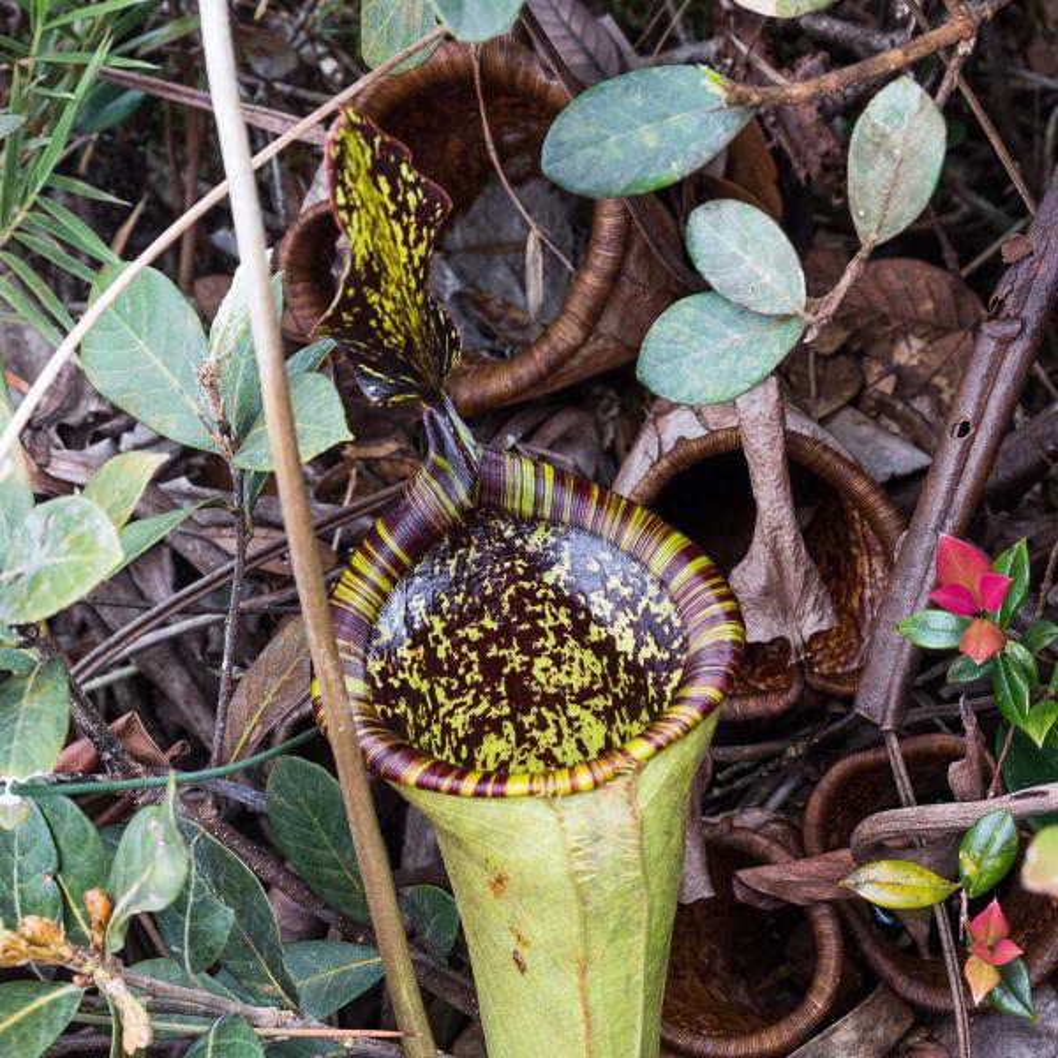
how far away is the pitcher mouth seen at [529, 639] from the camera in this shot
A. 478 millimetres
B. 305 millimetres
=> A
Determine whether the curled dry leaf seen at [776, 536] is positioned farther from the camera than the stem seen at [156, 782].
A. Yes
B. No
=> A
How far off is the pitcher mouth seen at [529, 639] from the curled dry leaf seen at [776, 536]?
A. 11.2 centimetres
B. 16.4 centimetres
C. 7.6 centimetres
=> C
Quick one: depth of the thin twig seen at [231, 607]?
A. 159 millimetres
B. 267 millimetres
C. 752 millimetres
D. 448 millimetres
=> D
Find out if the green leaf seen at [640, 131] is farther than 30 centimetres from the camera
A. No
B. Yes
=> B
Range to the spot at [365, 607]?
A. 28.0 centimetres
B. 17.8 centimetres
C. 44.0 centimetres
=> C
